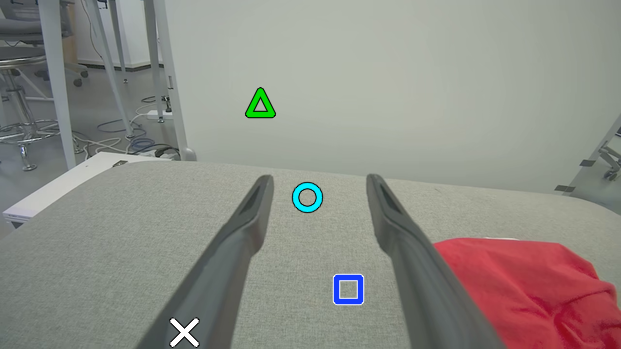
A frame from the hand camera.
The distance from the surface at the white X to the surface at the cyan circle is 33.0 centimetres.
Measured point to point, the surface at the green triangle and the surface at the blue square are 51.7 centimetres apart.
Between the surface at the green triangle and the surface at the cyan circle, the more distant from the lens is the surface at the green triangle.
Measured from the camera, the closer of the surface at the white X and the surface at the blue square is the surface at the white X.
